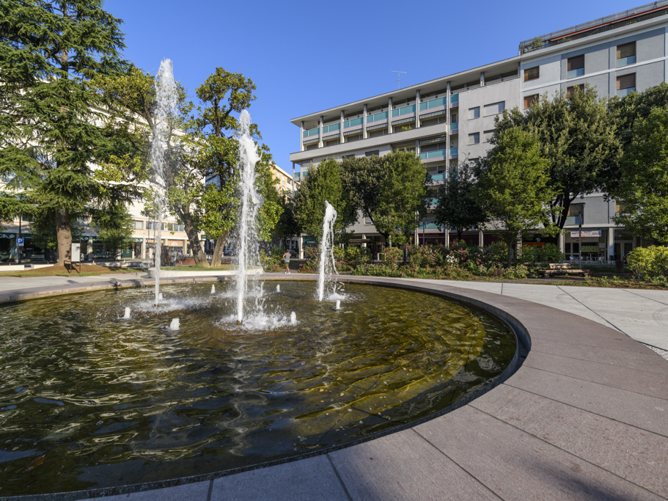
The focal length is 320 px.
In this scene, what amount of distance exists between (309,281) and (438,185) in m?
26.1

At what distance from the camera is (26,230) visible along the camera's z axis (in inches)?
1455

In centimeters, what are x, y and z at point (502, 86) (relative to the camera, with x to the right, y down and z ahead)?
(1885, -1839, 3559)

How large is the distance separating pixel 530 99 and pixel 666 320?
36524 mm

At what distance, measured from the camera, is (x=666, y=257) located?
1367 cm

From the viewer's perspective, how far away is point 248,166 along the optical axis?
10378 mm

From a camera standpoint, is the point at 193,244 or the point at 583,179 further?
the point at 193,244

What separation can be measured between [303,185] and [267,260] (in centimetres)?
1226

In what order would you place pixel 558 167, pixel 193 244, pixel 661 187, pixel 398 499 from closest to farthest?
pixel 398 499
pixel 661 187
pixel 558 167
pixel 193 244

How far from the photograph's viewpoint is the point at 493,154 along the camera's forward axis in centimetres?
2075

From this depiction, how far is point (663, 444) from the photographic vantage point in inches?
92.2

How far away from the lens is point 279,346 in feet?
18.9

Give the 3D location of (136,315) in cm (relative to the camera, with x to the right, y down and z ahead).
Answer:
(-523, 171, 826)

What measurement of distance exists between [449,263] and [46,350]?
17.9 metres

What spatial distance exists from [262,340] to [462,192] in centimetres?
2570

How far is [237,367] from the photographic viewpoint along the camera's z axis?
4747 mm

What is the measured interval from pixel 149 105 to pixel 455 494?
91.1 ft

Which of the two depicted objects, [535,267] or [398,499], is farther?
[535,267]

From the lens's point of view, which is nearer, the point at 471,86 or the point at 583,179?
the point at 583,179

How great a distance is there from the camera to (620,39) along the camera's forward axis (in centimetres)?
3165

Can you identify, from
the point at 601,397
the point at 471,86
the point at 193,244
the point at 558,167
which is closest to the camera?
the point at 601,397

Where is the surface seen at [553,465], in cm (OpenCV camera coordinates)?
(144, 141, 209)

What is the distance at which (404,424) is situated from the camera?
114 inches
